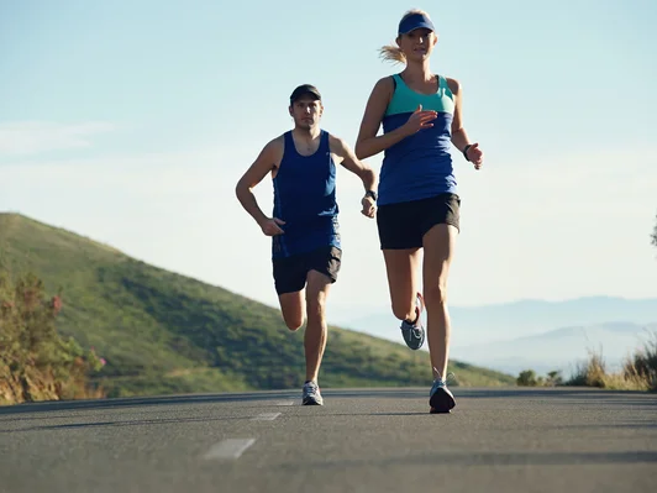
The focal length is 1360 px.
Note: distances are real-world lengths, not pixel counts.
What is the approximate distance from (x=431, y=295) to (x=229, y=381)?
61027 mm

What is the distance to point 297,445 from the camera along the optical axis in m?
6.79

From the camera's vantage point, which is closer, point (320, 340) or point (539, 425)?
point (539, 425)

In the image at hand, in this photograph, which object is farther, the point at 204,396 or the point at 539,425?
the point at 204,396

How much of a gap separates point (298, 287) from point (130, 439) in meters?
3.91

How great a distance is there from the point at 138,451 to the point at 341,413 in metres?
3.04

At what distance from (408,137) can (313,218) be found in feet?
4.74

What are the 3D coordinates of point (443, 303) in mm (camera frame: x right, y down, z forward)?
(822, 405, 9714)

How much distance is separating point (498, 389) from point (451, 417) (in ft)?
27.3

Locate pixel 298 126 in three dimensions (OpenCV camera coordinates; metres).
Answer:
(-0.25, -1.00, 11.37)

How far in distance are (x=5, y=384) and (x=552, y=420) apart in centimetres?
1646

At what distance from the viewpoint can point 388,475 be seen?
552 centimetres

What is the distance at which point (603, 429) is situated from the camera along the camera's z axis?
783 cm

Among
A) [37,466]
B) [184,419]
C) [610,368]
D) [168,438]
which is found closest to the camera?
[37,466]

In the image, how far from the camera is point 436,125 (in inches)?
397

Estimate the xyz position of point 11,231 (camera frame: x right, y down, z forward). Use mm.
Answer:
(-18468, -864, 79664)

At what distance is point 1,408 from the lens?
45.0 feet

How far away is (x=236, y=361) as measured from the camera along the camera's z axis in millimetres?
74966

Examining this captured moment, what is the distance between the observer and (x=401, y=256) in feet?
33.8

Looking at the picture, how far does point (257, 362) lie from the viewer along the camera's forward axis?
2981 inches

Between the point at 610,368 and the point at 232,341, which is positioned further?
the point at 232,341

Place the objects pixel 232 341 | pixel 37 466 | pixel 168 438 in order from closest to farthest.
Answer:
pixel 37 466 < pixel 168 438 < pixel 232 341

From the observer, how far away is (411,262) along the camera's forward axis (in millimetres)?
10380
